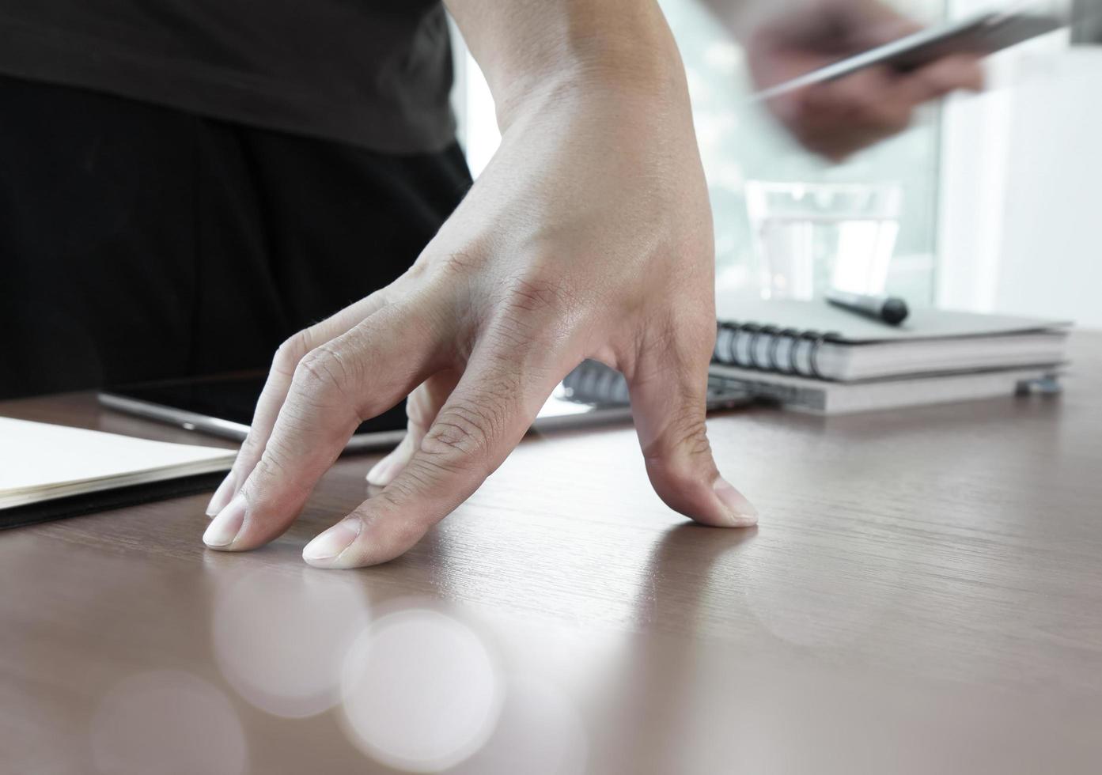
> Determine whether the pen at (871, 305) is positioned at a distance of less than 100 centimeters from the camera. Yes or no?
Yes.
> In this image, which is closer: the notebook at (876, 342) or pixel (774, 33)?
The notebook at (876, 342).
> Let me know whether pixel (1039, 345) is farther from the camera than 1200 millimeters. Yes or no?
No.
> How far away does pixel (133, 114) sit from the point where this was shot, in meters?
Around 0.741 meters.
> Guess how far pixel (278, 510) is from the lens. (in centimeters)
Around 45.2 centimeters.
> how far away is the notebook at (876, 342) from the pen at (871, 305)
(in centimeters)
Around 5.8 centimeters.
